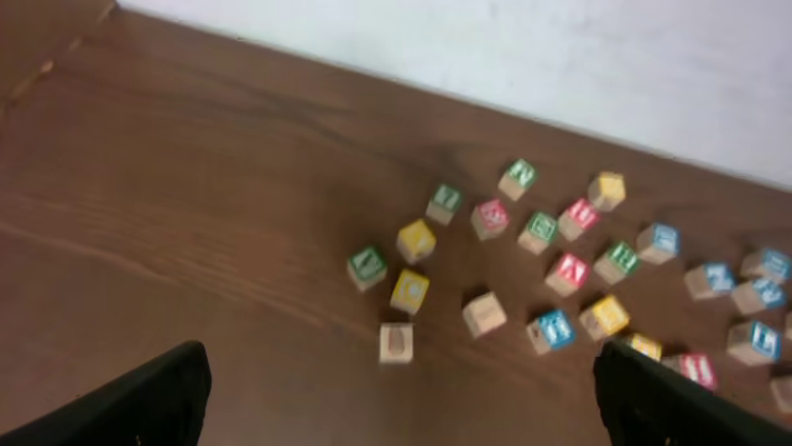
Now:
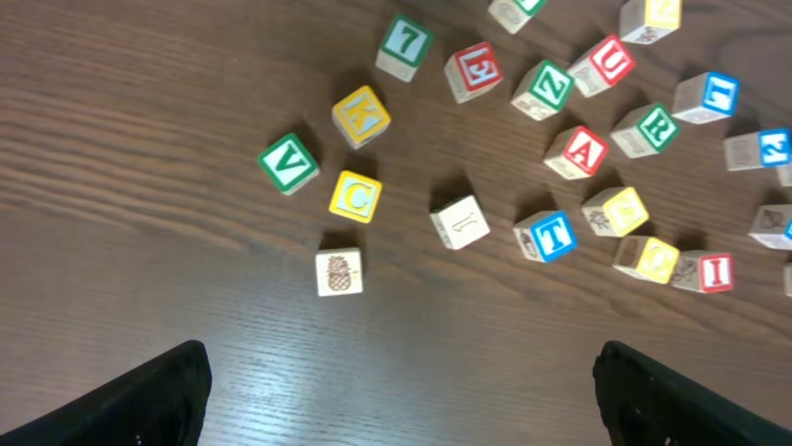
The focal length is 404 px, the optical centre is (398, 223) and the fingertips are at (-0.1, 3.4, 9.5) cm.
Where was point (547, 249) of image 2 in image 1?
[553, 338]
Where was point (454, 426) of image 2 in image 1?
out of view
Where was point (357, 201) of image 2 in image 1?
[412, 292]
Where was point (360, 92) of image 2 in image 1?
[417, 223]
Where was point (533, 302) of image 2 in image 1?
[547, 391]
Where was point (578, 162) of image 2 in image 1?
[568, 278]
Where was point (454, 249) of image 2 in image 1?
[481, 337]
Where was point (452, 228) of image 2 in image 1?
[478, 316]
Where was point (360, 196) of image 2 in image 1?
[414, 289]
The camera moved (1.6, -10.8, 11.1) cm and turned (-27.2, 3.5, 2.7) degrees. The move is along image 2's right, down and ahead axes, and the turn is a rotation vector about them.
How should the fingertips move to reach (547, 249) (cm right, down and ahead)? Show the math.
In image 1: (553, 338)
Lens distortion: small
With the camera's turn undone = (553, 338) rotated by (27.2, -3.5, -2.7) degrees = (523, 135)
Disparity in y = 135 - 249 = -114 px
Pixels from centre = 135 - 223 = -88 px
Depth = (focal length * move down - pixels from centre * move ahead) / disparity = (404 * (-10.8) - (-88) * 11.1) / (-114) = (-4363.2 - (-976.8)) / (-114) = -3386.4 / (-114) = 29.7 cm
Right of the camera = (x - centre x) * depth / focal length = (547 - 398) * 29.7 / 404 = 11.0 cm
Down from the camera = (y - centre y) * depth / focal length = (249 - 223) * 29.7 / 404 = 1.9 cm
From the fingertips = (right, down, depth) - fingertips = (11.0, 1.9, 29.7) - (-0.1, 3.4, 9.5) = (11.1, -1.5, 20.2) cm
If I closed now, would that point be between the fingertips? no
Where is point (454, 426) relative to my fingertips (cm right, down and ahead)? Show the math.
In image 1: out of view, so can't triangulate
Depth by eye: about 32.4 cm
Right of the camera = (x - centre x) * depth / focal length = (454 - 398) * 32.4 / 404 = 4.5 cm
Down from the camera = (y - centre y) * depth / focal length = (426 - 223) * 32.4 / 404 = 16.3 cm
From the fingertips = (right, down, depth) - fingertips = (4.5, 16.3, 32.4) - (-0.1, 3.4, 9.5) = (4.6, 12.9, 22.9) cm
If I closed now, would that point be between the fingertips? no
